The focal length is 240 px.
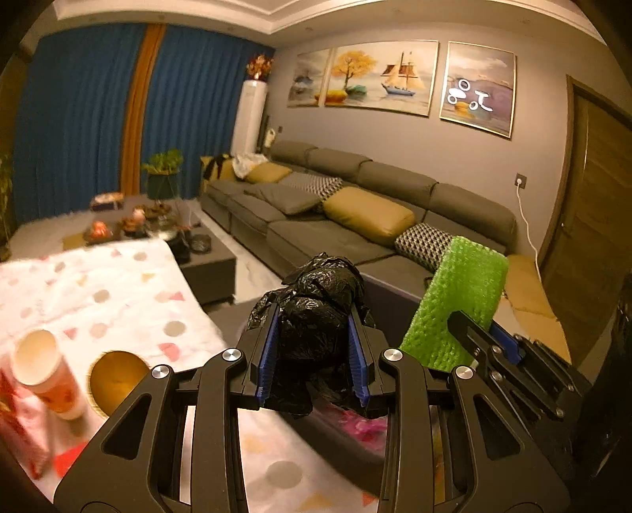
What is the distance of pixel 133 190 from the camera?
7.547 ft

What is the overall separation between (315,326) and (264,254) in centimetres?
158.6

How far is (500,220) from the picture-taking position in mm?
1174

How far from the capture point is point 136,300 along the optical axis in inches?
11.51

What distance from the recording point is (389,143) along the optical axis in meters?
1.855

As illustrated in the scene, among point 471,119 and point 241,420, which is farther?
point 471,119

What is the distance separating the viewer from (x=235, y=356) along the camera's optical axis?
0.073 meters

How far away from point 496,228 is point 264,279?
156.5 cm

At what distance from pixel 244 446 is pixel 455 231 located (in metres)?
1.630

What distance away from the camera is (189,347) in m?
0.252

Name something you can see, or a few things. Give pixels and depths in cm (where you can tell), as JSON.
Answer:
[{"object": "crumpled black bag", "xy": [316, 300], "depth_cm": 10.8}, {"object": "cup", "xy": [47, 370]}]

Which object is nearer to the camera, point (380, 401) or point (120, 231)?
point (380, 401)

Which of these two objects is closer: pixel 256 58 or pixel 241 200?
pixel 241 200

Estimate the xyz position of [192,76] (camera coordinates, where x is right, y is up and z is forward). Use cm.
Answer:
(-152.3, 221.9, 216.1)

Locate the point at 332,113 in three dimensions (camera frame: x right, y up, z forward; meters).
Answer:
(0.204, 1.453, 2.223)

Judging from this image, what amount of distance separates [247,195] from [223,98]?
1841 millimetres

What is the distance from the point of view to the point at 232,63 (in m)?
2.401

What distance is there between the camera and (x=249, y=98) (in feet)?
8.568
